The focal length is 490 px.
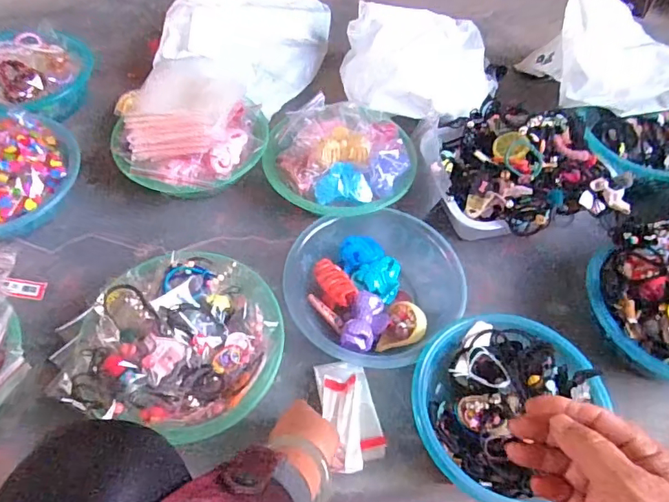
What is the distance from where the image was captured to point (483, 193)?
0.71 meters

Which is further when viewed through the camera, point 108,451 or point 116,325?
point 116,325

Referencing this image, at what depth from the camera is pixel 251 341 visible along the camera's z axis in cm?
59.5

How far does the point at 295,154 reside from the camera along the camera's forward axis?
0.76 metres

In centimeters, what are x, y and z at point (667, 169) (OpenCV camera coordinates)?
(56.8, -13.9, 83.8)

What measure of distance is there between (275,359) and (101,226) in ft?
1.23

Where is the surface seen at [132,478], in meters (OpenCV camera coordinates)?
(-0.158, 0.178, 0.384)

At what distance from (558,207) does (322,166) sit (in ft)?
1.17

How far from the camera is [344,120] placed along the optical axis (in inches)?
31.65

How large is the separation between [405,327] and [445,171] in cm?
25.1

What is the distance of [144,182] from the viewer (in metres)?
0.73

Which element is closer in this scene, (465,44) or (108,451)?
(108,451)

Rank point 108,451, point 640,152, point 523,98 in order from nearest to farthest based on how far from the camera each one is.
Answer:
point 108,451 → point 640,152 → point 523,98

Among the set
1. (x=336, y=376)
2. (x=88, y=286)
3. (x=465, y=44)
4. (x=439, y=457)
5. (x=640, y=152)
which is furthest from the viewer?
(x=465, y=44)

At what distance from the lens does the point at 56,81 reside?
0.83m

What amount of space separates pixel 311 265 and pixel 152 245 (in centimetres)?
25.1

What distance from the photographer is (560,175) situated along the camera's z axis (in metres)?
0.73

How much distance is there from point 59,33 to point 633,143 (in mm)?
1042

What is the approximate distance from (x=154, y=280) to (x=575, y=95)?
77.1 centimetres

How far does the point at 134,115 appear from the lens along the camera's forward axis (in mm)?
697

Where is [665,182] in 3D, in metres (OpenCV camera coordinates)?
(0.546, -0.114, 0.809)

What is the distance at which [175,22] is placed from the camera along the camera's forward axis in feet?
2.82

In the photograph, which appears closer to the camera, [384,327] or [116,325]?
[116,325]
